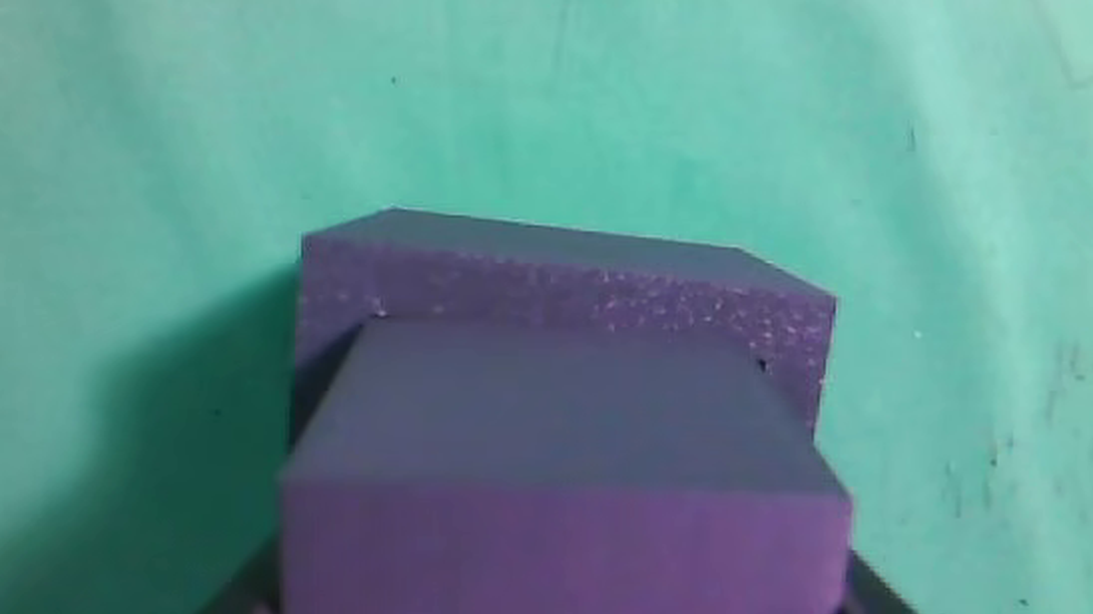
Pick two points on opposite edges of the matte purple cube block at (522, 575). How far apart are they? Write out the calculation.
Actual span ≈ 5.4 cm
Edges: (283, 580), (844, 570)
Apparent span = √((844 − 283)² + (580 − 570)²) = 561 px
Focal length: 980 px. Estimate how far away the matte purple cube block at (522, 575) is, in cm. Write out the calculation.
Distance = focal length × actual span / apparent span = 980 × 5.4 / 561 = 9.4 cm
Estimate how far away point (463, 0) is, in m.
0.220
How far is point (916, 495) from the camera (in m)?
0.236
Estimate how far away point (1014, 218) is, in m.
0.225
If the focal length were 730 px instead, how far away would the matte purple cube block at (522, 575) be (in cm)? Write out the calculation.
Distance = focal length × actual span / apparent span = 730 × 5.4 / 561 = 7.0 cm
